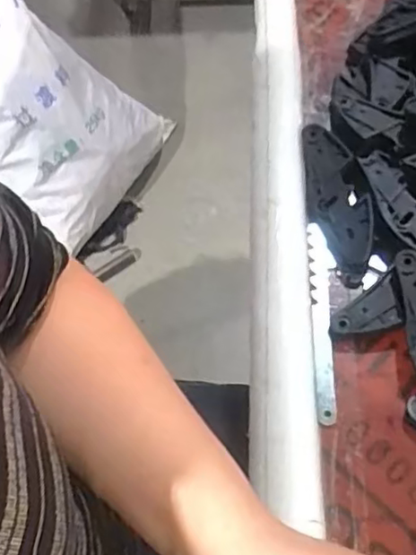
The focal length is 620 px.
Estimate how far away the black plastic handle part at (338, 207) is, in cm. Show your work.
Edge pixels: (302, 133), (368, 262)
Physical size ≈ 10.9 cm
Size in pixels = √((368 − 302)² + (262 − 133)²) = 145 px
Distance = focal length × physical size ÷ size in pixels = 620 × 10.9 ÷ 145 = 46.6 cm
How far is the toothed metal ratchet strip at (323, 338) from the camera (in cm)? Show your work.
Edge pixels: (318, 226), (328, 427)
Physical size ≈ 14.1 cm
Size in pixels = √((328 − 318)² + (427 − 226)²) = 201 px
Distance = focal length × physical size ÷ size in pixels = 620 × 14.1 ÷ 201 = 43.5 cm
